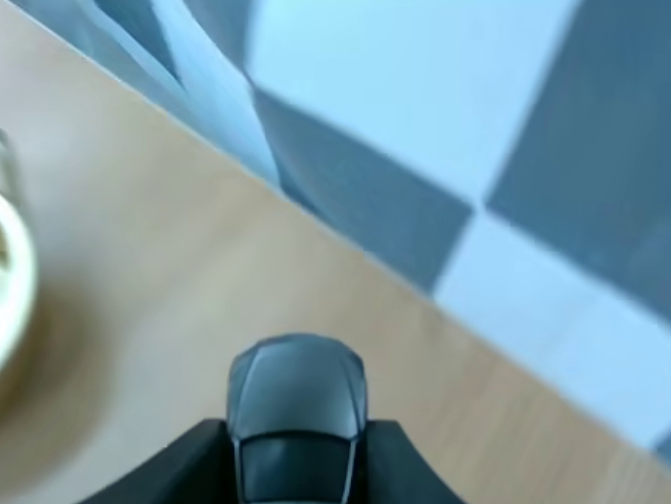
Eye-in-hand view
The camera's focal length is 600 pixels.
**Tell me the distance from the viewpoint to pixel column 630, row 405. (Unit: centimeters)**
33

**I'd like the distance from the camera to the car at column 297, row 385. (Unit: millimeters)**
107

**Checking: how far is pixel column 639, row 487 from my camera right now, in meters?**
0.32

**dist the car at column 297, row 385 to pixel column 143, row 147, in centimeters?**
36

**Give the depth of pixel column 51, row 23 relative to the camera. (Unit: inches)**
25

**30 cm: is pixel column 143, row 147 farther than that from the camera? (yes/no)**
yes

